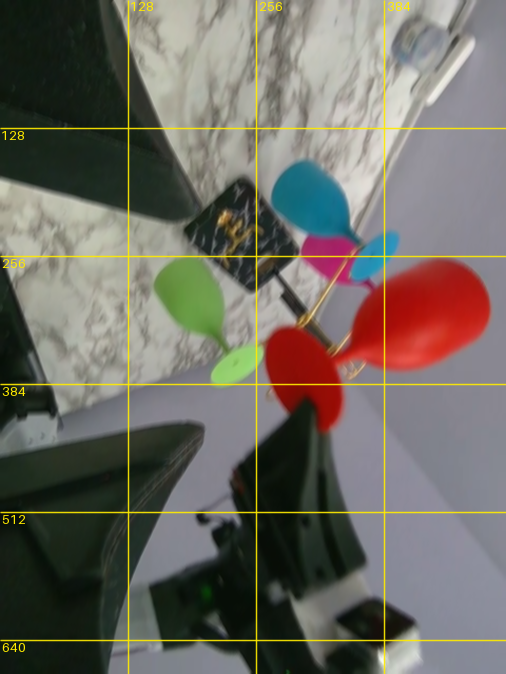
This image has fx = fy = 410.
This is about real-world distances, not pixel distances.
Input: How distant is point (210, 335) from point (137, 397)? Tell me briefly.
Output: About 53.5 cm apart.
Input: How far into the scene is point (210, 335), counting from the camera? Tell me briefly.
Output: Roughly 53.6 cm from the viewpoint.
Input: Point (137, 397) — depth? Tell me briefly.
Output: 100.2 cm from the camera.
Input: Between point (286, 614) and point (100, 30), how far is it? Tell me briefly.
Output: Roughly 37.1 cm.
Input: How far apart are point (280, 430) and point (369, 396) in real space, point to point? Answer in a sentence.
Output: It comes to 90.1 cm.
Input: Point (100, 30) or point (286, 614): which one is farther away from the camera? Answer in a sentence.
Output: Point (286, 614) is farther.
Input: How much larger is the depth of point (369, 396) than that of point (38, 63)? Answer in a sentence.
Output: The gap is 106.9 cm.
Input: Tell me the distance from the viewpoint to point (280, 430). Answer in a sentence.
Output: I'd say 29.2 cm.
